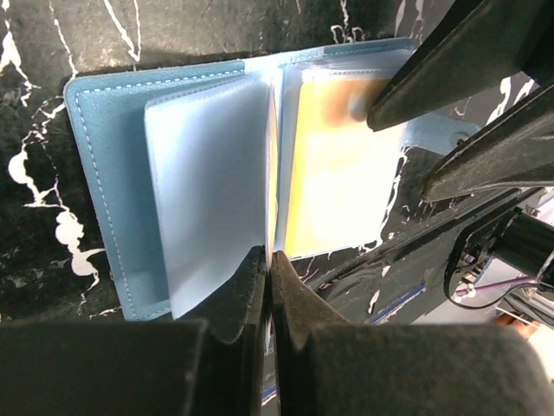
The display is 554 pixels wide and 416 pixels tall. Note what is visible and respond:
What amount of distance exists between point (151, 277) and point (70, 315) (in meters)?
0.033

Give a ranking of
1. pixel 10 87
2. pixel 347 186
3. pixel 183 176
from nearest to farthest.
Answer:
pixel 10 87
pixel 183 176
pixel 347 186

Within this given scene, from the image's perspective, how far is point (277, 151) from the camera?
15.3 centimetres

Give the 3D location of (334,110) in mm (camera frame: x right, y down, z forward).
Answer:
(23, -40, 153)

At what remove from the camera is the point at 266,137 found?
0.137 metres

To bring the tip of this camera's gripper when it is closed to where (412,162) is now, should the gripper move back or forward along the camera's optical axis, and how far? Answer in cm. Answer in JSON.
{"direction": "forward", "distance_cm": 10.1}

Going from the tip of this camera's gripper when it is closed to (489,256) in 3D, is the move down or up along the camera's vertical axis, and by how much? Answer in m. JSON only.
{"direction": "down", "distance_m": 0.038}

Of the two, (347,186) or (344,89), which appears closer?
(344,89)

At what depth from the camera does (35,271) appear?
12.4 cm

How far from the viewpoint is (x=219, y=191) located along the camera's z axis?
141 millimetres

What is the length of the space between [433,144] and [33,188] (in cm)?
20.2

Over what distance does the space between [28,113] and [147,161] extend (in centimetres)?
3.7

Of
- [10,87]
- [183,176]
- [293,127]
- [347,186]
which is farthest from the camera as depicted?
[347,186]

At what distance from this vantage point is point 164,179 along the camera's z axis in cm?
12.4

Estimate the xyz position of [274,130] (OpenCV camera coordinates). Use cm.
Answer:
(-0.1, -2.9, 14.3)

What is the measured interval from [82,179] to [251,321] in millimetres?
79

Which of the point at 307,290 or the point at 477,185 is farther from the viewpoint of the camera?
the point at 477,185

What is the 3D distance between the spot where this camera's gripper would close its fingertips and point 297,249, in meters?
0.039

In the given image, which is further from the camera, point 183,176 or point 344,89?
point 344,89

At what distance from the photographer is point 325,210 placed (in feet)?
0.588

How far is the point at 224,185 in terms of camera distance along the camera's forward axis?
142mm

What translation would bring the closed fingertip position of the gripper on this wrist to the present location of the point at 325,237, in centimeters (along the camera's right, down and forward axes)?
(2.8, -0.4, 4.1)

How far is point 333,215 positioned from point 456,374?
0.154 meters

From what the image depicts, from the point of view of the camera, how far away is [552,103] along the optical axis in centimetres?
10.9

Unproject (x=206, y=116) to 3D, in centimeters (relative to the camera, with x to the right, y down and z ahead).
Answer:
(-2.4, -3.1, 12.6)

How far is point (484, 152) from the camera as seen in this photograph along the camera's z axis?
4.66 inches
